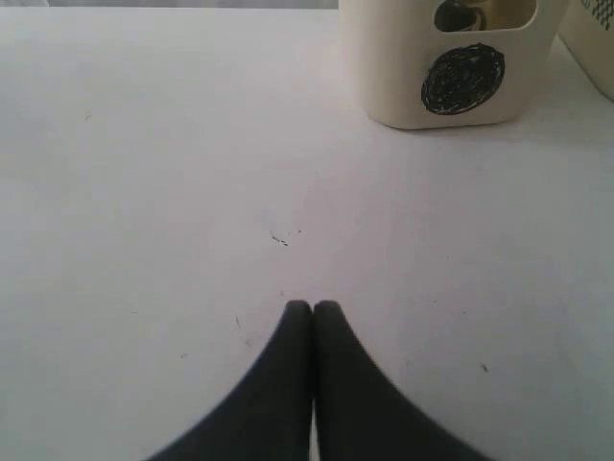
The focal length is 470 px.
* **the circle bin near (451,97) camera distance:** 38cm
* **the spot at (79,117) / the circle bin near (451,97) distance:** 33cm
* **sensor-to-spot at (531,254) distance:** 30cm
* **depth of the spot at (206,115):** 44cm
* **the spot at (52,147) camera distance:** 40cm
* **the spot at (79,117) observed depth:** 44cm
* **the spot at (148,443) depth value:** 21cm
